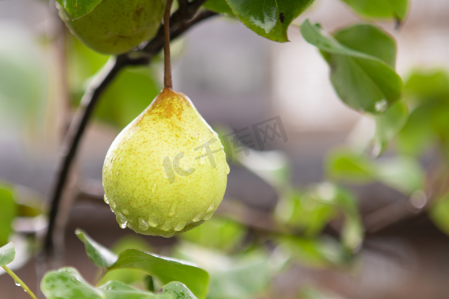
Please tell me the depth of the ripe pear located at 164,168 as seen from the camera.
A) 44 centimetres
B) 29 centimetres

B) 29 centimetres

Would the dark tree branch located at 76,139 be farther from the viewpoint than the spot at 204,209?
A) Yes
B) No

A) Yes

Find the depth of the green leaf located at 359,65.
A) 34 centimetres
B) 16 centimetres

A) 34 centimetres

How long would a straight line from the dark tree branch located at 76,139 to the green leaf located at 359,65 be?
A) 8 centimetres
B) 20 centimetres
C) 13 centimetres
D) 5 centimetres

B) 20 centimetres

